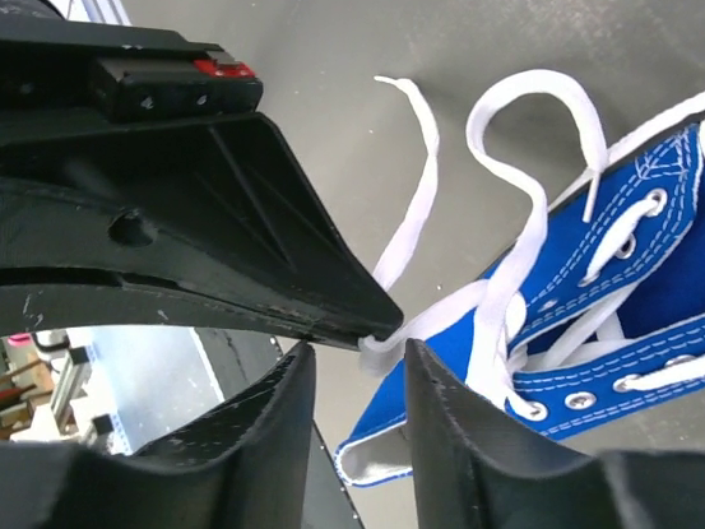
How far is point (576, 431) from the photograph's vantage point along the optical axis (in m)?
0.177

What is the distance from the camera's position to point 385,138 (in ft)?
0.944

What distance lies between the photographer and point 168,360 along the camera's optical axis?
1.862ft

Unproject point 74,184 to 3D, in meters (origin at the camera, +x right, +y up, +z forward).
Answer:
(-0.062, 0.018, 0.113)

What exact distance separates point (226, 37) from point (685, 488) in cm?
41.8

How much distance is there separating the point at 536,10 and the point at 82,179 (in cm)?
19.4

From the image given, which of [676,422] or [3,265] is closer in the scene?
[3,265]

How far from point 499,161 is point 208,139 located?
0.479 ft

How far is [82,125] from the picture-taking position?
115 millimetres

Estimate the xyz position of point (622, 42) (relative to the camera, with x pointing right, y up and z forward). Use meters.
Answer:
(0.105, 0.086, 0.191)

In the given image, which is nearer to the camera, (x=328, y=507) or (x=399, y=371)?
(x=399, y=371)

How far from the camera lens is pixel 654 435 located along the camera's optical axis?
204 mm

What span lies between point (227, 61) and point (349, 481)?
18.9cm

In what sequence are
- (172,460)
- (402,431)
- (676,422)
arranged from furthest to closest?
(402,431)
(676,422)
(172,460)

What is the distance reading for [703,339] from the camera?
0.460 ft

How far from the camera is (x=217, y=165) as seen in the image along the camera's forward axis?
14.5 centimetres

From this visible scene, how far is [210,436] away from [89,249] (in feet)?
0.193

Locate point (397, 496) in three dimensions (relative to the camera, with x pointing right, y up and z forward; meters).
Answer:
(0.030, -0.157, 0.332)

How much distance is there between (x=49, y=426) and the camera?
0.964 meters

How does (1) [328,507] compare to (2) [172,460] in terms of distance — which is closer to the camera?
(2) [172,460]

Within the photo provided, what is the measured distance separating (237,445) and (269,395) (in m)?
0.025

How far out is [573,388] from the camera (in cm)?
15.9

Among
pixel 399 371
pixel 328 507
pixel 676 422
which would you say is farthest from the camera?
pixel 328 507
